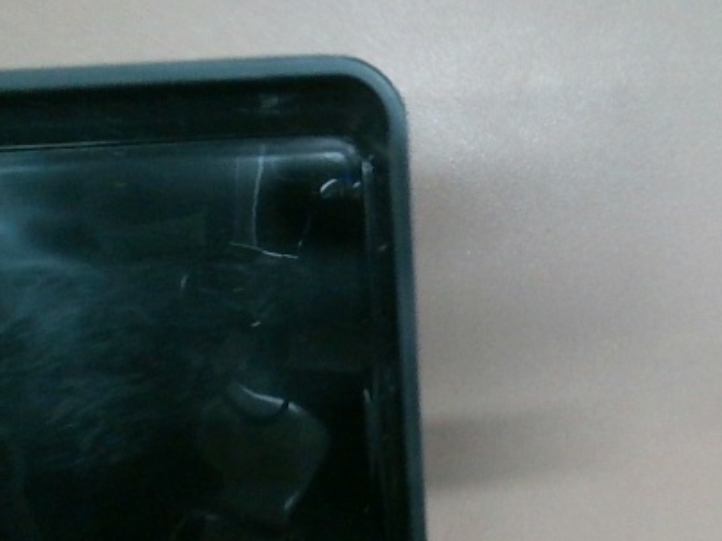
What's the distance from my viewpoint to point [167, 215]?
10 inches

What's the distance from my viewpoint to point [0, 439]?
11 inches

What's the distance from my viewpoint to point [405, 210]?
8 inches

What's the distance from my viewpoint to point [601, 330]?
10 inches

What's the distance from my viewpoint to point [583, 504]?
11 inches

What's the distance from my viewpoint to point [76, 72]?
10 inches

